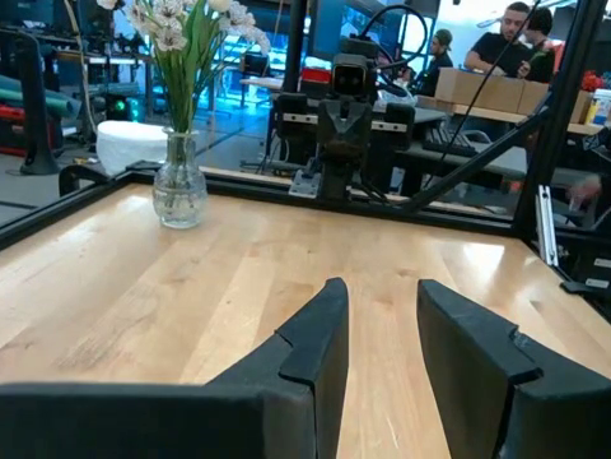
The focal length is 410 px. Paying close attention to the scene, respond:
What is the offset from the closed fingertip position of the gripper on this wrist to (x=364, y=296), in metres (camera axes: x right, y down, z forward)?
(0.049, 0.057, 0.365)

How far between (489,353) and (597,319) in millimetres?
554

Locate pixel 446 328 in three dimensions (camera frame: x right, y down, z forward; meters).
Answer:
(0.028, 0.020, 0.079)

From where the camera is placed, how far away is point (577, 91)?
2.146 ft

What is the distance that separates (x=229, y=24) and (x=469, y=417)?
0.537 meters

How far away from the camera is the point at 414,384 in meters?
0.343

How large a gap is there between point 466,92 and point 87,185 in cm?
232.1

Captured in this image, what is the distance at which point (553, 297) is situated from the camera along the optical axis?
0.533 metres

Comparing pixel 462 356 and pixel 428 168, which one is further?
pixel 428 168

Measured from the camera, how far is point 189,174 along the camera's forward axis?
0.582m

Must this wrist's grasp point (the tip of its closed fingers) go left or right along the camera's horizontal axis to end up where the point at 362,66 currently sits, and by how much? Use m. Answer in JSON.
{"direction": "right", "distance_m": 0.057}

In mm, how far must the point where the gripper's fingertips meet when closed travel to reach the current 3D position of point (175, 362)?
277

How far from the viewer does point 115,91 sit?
5015mm

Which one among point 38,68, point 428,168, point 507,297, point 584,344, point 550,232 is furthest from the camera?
point 38,68

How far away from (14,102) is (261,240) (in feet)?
14.422

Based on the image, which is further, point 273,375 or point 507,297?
point 507,297

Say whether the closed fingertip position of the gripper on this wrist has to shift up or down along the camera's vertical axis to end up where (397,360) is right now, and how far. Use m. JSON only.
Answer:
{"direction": "down", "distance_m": 0.099}

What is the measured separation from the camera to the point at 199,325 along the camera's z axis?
387 mm

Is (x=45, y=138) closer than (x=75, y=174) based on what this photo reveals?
No

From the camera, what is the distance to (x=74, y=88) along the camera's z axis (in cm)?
448.9

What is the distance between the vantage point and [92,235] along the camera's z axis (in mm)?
547

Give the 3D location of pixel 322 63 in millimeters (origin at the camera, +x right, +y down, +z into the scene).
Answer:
(55, -508, 1265)

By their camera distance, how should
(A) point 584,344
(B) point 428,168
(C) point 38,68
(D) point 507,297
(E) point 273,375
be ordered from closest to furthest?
1. (E) point 273,375
2. (A) point 584,344
3. (D) point 507,297
4. (B) point 428,168
5. (C) point 38,68

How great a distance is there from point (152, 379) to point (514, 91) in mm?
2640

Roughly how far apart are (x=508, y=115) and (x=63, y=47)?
4.366 meters

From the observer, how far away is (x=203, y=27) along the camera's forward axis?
49.7 cm

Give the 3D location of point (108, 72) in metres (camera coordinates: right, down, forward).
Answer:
(-2.224, -1.790, 4.911)
